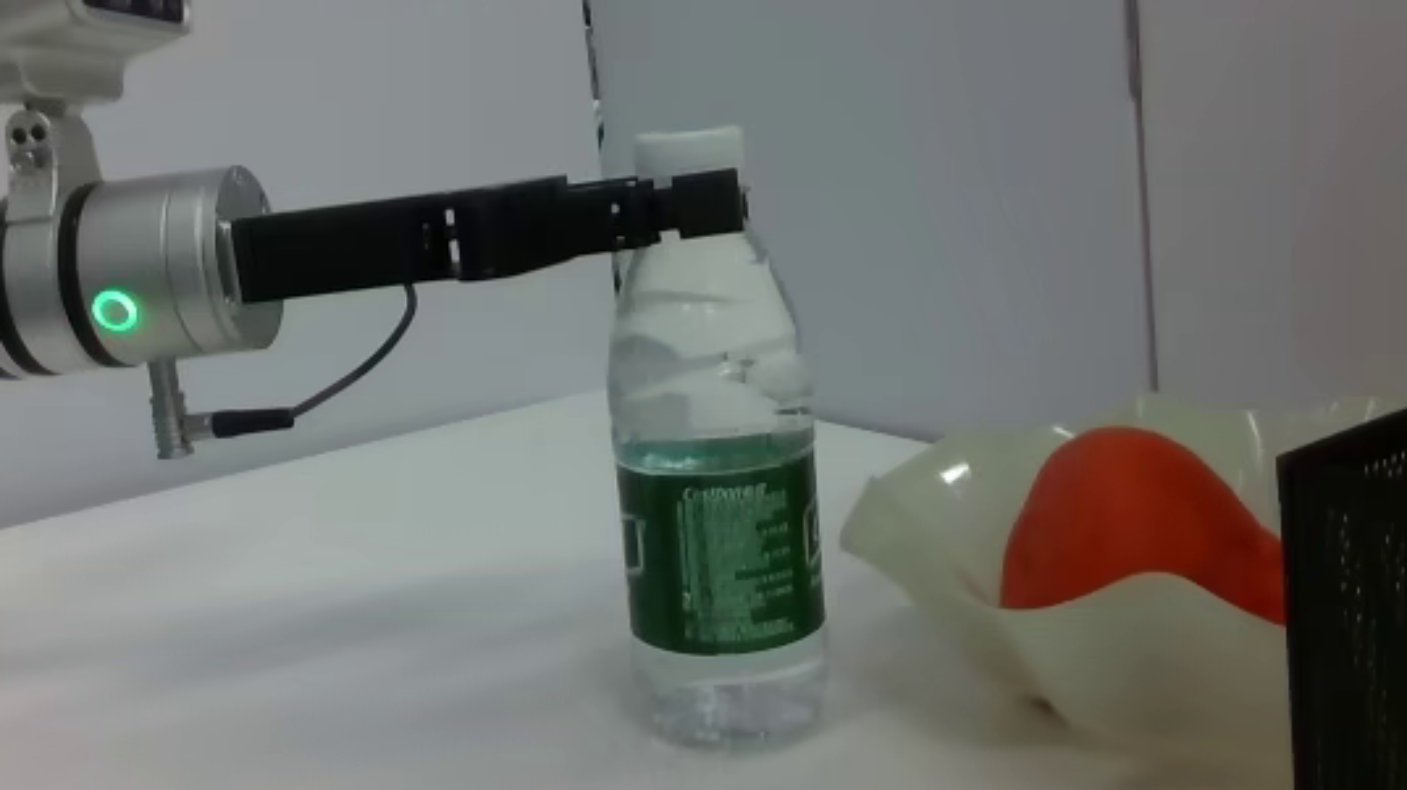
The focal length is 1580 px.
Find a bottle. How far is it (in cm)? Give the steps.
Location: (710, 389)
Edges: (697, 240), (737, 740)
Size in pixels = sqrt((737 - 697)^2 + (740 - 240)^2) = 502 px
True size: about 14.3 cm
Depth = focal length * true size / size in pixels = 1580 * 14.3 / 502 = 45.0 cm
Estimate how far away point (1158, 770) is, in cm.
42.9
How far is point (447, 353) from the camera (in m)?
0.97
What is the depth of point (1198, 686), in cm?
40.7
